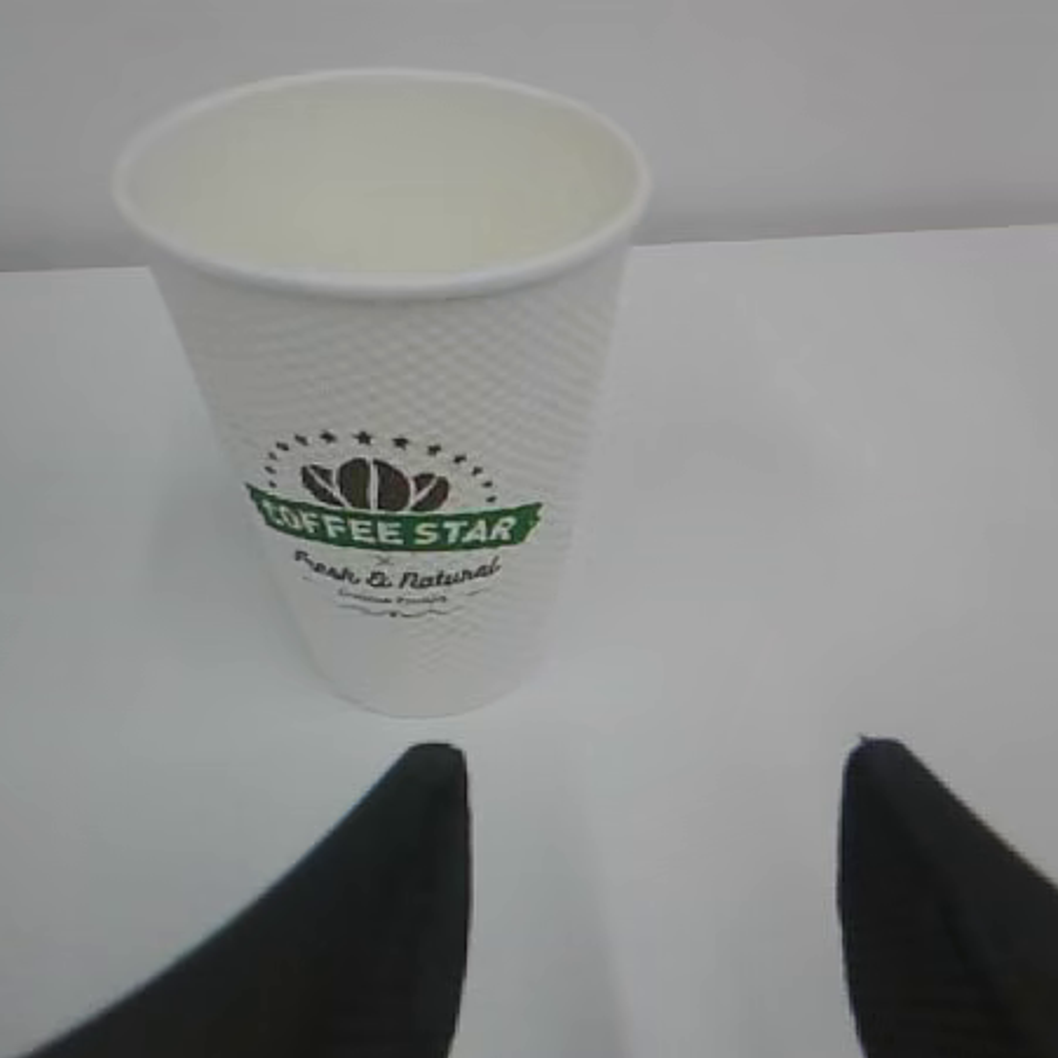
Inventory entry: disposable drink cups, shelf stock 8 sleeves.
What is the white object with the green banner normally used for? Holding hot drinks
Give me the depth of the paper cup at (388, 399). Approximately 0.188 m.
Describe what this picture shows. A white paper coffee cup with a Coffee Star logo stands on a white surface, with two dark gripper fingers in front of it.
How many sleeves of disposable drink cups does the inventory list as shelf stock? The inventory lists 8 sleeves in shelf stock.
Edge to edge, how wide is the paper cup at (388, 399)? Approximately 0.077 m.
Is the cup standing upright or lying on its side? The cup is standing upright.
